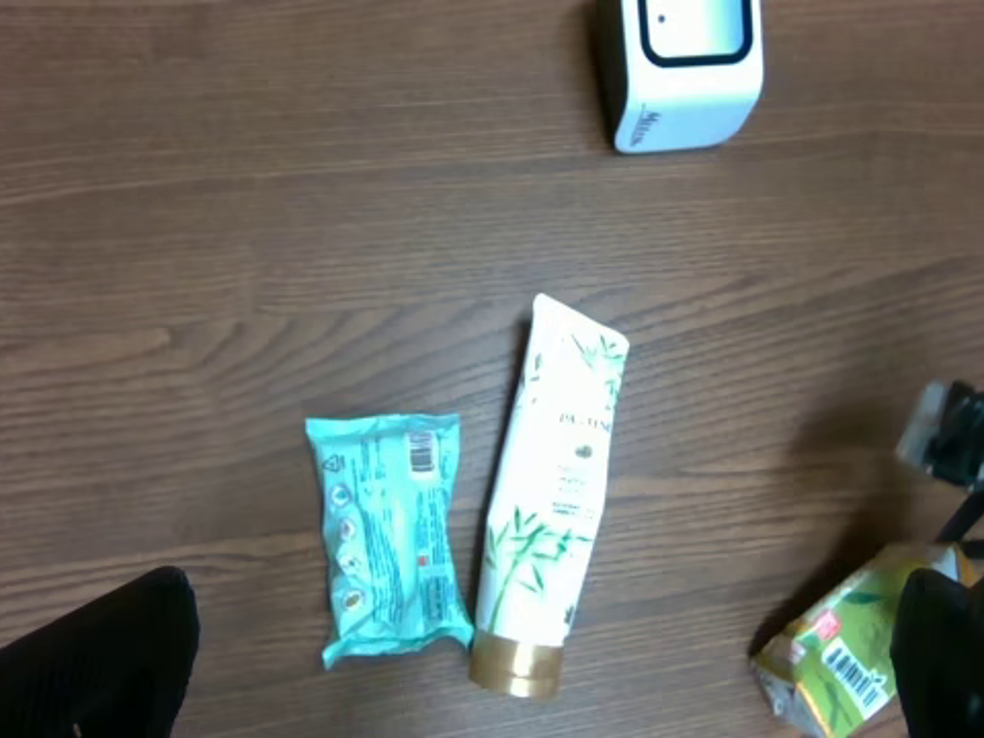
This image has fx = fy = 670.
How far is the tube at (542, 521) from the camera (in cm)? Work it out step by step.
True size ≈ 20.3 cm
Opposite edges: (505, 691), (587, 318)
Size in pixels = √((587 - 505)² + (691 - 318)²) = 382 px
Depth = focal length · true size / size in pixels = 670 · 20.3 / 382 = 35.6 cm
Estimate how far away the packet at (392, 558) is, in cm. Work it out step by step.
True size ≈ 12.6 cm
Opposite edges: (382, 418), (399, 653)
Size in pixels = √((399 - 382)² + (653 - 418)²) = 236 px
Depth = focal length · true size / size in pixels = 670 · 12.6 / 236 = 35.8 cm
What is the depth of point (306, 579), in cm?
36.5
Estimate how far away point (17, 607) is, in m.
0.34
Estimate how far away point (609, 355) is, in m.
0.39
